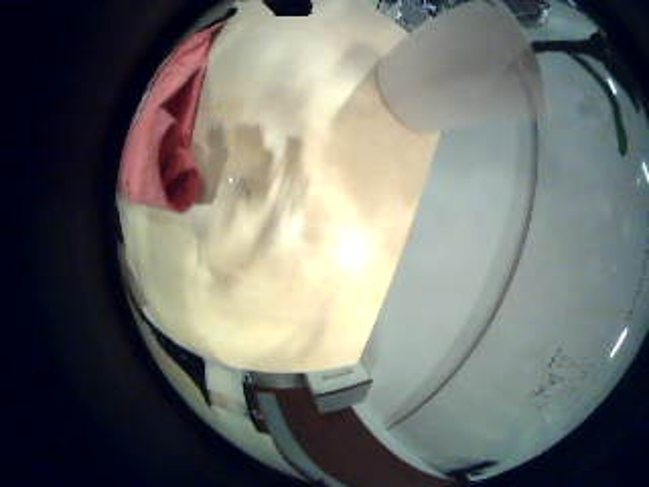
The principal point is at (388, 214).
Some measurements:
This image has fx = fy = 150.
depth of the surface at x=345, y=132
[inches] 7.4 in
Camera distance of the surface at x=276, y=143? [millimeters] 141 mm
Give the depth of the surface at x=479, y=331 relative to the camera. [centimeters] 46.4 cm
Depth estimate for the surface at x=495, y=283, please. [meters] 0.489 m
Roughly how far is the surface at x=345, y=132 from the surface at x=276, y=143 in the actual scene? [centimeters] 9.0 cm
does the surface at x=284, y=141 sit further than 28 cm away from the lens No
